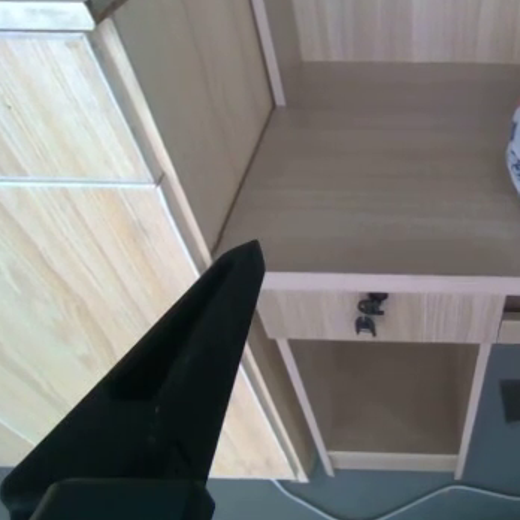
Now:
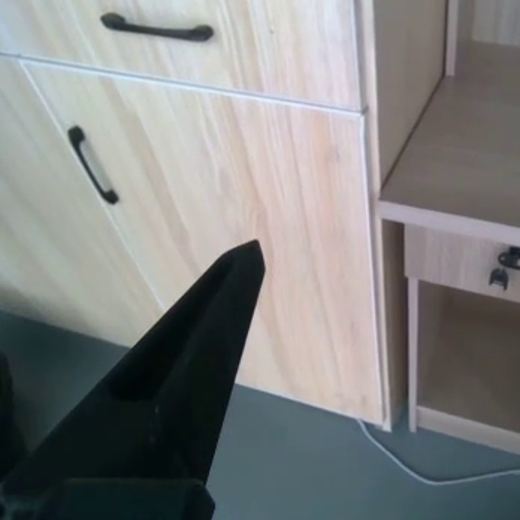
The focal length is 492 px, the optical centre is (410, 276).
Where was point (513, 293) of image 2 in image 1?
[386, 335]
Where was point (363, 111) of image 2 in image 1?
[158, 179]
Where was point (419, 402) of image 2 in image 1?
[328, 448]
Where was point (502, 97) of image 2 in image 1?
[340, 122]
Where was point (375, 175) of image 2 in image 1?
[199, 242]
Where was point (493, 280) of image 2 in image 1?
[360, 328]
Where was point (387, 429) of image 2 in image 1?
[304, 480]
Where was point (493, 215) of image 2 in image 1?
[342, 264]
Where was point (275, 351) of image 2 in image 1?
hidden
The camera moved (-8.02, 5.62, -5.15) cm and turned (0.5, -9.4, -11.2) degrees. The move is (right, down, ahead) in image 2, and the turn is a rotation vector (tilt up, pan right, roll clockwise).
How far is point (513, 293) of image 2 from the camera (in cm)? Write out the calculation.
In image 1: (386, 335)
Lens distortion: small
Corrected for the turn = (386, 335) rotated by (-0.5, 9.4, 11.2) degrees = (455, 342)
Shift in x = 455 - 513 = -58 px
Pixels from centre = 455 - 410 = 45 px
Depth = (focal length · move right - pixels from centre · move ahead) / shift = (492 · (-8.02) - 45 · (-5.15)) / (-58) = (-3945.84 - (-231.75)) / (-58) = -3714.09 / (-58) = 64.0 cm
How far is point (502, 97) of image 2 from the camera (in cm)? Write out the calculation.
In image 1: (340, 122)
Lens distortion: small
Corrected for the turn = (340, 122) rotated by (-0.5, 9.4, 11.2) degrees = (451, 125)
Shift in x = 451 - 502 = -51 px
Pixels from centre = 451 - 410 = 41 px
Depth = (focal length · move right - pixels from centre · move ahead) / shift = (492 · (-8.02) - 41 · (-5.15)) / (-51) = (-3945.84 - (-211.15)) / (-51) = -3734.69 / (-51) = 73.2 cm
